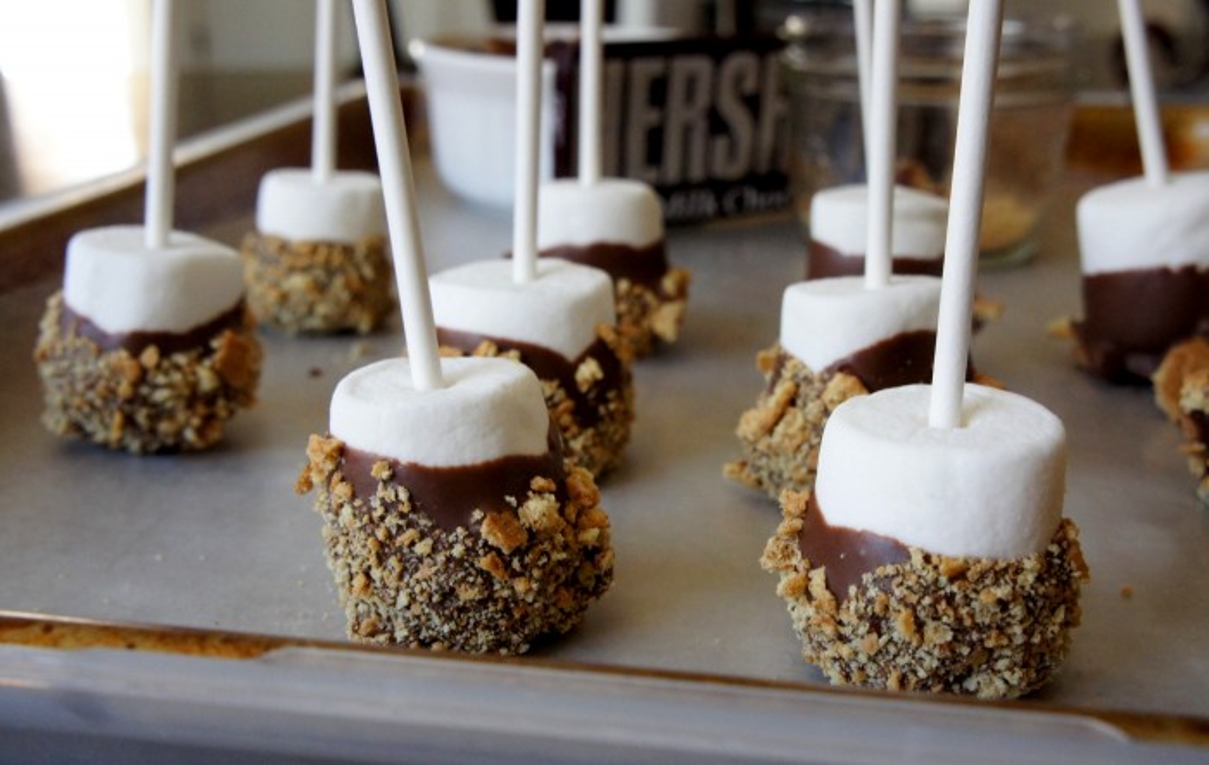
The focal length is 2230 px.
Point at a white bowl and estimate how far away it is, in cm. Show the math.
Location: (479, 120)
Edge pixels: (451, 45), (510, 206)
Span in the image = √((510 - 451)² + (206 - 45)²) = 171 px
Actual span ≈ 4.2 cm
Distance from the camera = focal length · actual span / span in the image = 2230 · 4.2 / 171 = 54.8 cm
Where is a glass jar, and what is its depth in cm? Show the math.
Location: (935, 118)
Edge pixels: (786, 80), (1063, 149)
Span in the image = √((1063 - 786)² + (149 - 80)²) = 285 px
Actual span ≈ 6.5 cm
Distance from the camera = focal length · actual span / span in the image = 2230 · 6.5 / 285 = 50.9 cm
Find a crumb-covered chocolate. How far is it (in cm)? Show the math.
Location: (933, 617)
Edge pixels: (778, 593), (1078, 624)
Span in the image = √((1078 - 778)² + (624 - 593)²) = 302 px
Actual span ≈ 3.8 cm
Distance from the camera = focal length · actual span / span in the image = 2230 · 3.8 / 302 = 28.1 cm
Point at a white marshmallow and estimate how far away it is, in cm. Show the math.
Location: (945, 472)
Edge pixels: (819, 460), (1064, 486)
Span in the image = √((1064 - 819)² + (486 - 460)²) = 246 px
Actual span ≈ 3.1 cm
Distance from the camera = focal length · actual span / span in the image = 2230 · 3.1 / 246 = 28.1 cm
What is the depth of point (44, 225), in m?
0.43
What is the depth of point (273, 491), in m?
0.36
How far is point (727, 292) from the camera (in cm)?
48.3
